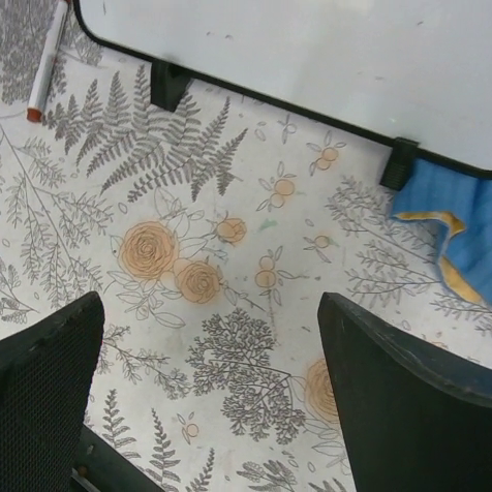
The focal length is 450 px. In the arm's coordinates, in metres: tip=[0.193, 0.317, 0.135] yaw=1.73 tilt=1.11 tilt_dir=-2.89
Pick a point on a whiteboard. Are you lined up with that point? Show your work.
Whiteboard: at (450, 72)
Where the gripper would land if it went straight down: (253, 326)
Gap right in the picture ~ 0.107 m
Gap up in the picture ~ 0.119 m
Picture right, in the arm's axes = (cos(yaw), sin(yaw)) = (cos(1.73), sin(1.73)) = (-0.159, 0.987)
Picture up, in the arm's axes = (-sin(yaw), cos(yaw)) = (-0.987, -0.159)
Move = gap right * picture right + gap up * picture up = 0.107 * (-0.159, 0.987) + 0.119 * (-0.987, -0.159) = (-0.134, 0.087) m
Goal = tip + move = (0.193, 0.317) + (-0.134, 0.087) = (0.059, 0.404) m
Distance to move = sqrt((-0.134)**2 + 0.087**2) = 0.160 m
Lined up (within 0.02 m)? 0.160 >= 0.02, so no
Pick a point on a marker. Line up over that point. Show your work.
Marker: at (41, 93)
Where the gripper would land if it went straight down: (253, 326)
Gap right in the picture ~ -0.154 m
Gap up in the picture ~ 0.173 m
Picture right, in the arm's axes = (cos(yaw), sin(yaw)) = (cos(1.73), sin(1.73)) = (-0.159, 0.987)
Picture up, in the arm's axes = (-sin(yaw), cos(yaw)) = (-0.987, -0.159)
Move = gap right * picture right + gap up * picture up = -0.154 * (-0.159, 0.987) + 0.173 * (-0.987, -0.159) = (-0.146, -0.180) m
Goal = tip + move = (0.193, 0.317) + (-0.146, -0.180) = (0.047, 0.137) m
Distance to move = sqrt((-0.146)**2 + (-0.180)**2) = 0.232 m
Lined up before moving (within 0.02 m)? 0.232 >= 0.02, so no
